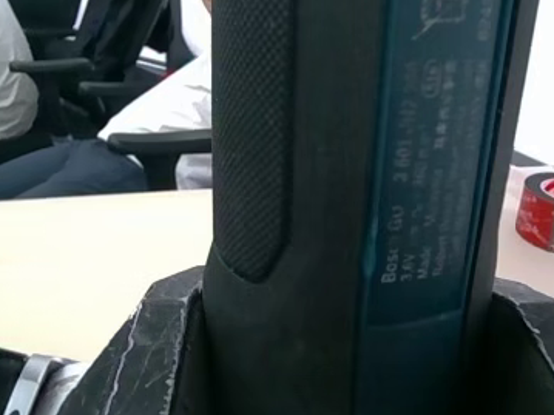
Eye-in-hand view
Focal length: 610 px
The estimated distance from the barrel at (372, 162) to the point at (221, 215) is 19 mm.
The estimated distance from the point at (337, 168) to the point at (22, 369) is 235 mm.
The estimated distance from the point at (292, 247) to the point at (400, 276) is 11 mm.
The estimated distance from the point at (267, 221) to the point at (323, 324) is 12 mm.
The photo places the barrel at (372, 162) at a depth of 57 mm.
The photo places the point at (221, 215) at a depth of 68 mm.
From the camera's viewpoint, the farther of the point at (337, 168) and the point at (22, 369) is the point at (22, 369).
